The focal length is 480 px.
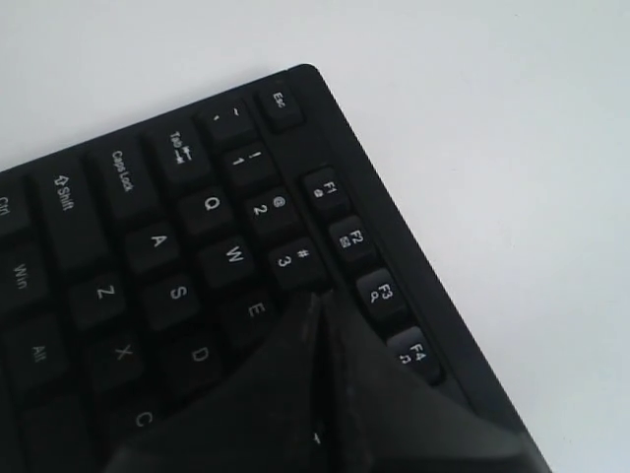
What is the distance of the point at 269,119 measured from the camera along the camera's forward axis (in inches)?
6.70

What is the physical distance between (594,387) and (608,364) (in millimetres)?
10

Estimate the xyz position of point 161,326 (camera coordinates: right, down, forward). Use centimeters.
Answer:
(-4.4, 3.1, 13.9)

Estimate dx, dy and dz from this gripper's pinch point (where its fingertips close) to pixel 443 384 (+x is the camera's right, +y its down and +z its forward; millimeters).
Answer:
(35, 13, 17)

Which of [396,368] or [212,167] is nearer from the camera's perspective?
[396,368]

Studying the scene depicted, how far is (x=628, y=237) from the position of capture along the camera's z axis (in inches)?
7.19

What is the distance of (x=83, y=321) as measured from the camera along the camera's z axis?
13.9 centimetres

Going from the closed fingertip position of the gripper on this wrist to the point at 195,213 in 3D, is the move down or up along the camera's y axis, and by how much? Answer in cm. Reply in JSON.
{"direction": "up", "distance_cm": 3.5}

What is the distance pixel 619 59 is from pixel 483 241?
0.114 metres

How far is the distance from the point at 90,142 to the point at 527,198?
16.0cm

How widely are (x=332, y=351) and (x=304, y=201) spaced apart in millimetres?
76

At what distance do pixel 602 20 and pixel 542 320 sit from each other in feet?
0.488

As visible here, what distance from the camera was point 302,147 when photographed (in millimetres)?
168

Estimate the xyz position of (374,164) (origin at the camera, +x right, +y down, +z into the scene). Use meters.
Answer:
(0.024, -0.021, 0.189)

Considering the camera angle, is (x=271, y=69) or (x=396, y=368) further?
(x=271, y=69)

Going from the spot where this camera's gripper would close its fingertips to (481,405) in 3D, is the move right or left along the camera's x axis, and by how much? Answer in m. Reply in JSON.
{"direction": "right", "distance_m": 0.045}

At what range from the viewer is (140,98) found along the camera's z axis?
0.634 feet

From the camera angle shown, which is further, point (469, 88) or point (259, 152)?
point (469, 88)

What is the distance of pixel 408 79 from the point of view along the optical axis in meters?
0.205

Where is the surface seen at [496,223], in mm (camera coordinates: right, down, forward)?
(68, 2, 182)

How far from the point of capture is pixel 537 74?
0.691ft

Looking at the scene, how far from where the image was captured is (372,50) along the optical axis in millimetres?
210

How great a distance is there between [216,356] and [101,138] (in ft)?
0.280

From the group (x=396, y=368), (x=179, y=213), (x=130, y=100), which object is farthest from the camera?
(x=130, y=100)

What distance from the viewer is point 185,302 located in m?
0.143

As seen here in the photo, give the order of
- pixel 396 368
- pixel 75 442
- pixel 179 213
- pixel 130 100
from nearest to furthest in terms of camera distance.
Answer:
pixel 396 368, pixel 75 442, pixel 179 213, pixel 130 100

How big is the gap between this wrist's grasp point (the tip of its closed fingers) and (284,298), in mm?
28
